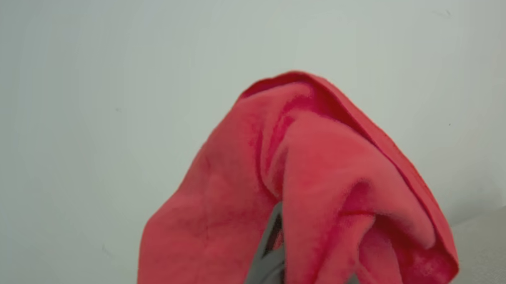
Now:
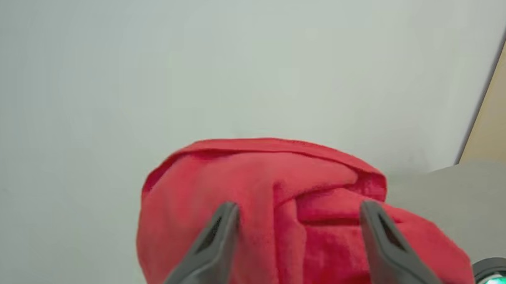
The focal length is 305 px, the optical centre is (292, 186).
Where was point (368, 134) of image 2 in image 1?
[437, 163]
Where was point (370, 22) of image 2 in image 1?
[434, 53]
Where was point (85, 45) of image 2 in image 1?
[179, 108]
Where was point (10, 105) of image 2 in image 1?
[117, 167]
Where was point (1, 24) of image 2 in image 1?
[111, 98]
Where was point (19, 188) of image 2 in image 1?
[122, 240]
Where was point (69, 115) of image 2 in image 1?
[165, 172]
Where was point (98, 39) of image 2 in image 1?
[190, 101]
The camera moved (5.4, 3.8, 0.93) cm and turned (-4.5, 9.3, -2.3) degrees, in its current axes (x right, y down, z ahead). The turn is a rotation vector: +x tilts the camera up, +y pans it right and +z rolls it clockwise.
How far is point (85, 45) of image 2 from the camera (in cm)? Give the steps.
In image 1: (179, 108)
Lens distortion: too large to triangulate
Estimated depth ≈ 45.9 cm
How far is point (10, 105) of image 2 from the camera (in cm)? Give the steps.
In image 1: (117, 167)
Lens distortion: too large to triangulate
Estimated depth ≈ 42.6 cm
